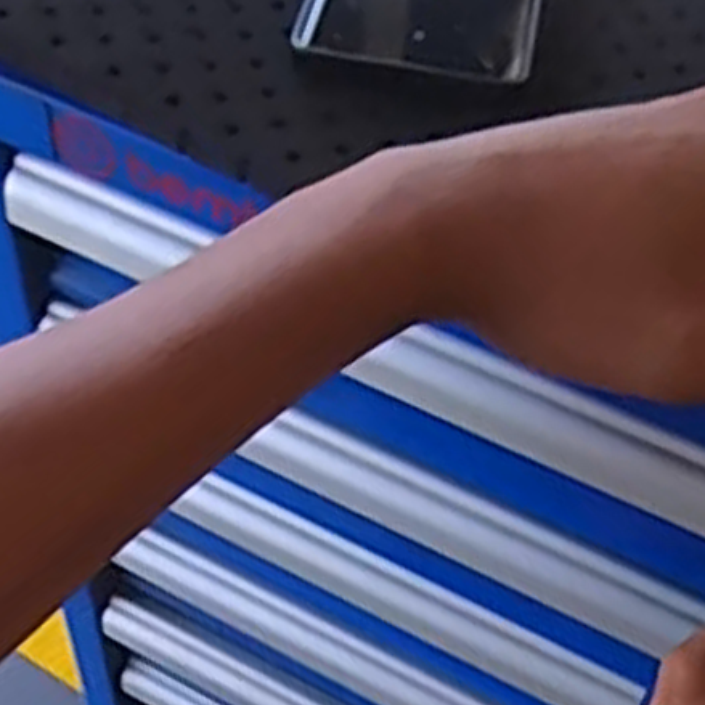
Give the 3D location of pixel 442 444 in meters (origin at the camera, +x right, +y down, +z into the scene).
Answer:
(0.034, 0.035, 0.464)

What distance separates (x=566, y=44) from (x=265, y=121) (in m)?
0.111

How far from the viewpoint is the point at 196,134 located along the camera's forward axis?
1.290 feet

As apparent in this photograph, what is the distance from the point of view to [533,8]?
43.8cm

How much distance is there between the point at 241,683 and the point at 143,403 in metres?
0.470

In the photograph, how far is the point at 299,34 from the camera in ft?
1.377

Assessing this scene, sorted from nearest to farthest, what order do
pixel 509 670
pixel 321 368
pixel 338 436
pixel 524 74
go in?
pixel 321 368 → pixel 524 74 → pixel 338 436 → pixel 509 670

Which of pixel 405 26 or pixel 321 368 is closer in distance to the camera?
pixel 321 368

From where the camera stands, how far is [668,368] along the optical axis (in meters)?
0.315

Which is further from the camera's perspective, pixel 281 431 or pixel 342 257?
pixel 281 431

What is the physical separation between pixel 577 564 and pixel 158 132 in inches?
8.83

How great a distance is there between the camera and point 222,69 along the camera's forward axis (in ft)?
1.364

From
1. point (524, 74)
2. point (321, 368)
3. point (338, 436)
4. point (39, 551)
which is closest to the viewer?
point (39, 551)

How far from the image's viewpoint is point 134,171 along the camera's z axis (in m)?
0.421

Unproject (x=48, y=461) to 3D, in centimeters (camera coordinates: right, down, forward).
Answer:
(-7.0, 2.5, 28.5)

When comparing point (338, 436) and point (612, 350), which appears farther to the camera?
point (338, 436)

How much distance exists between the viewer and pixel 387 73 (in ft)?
1.342

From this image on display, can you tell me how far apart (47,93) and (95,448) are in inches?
7.13

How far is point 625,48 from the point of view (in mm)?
439

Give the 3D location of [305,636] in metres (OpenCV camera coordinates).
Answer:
(-0.024, 0.149, 0.640)

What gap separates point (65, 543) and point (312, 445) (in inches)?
7.97

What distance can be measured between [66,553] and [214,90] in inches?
6.87

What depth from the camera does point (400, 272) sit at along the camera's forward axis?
307mm
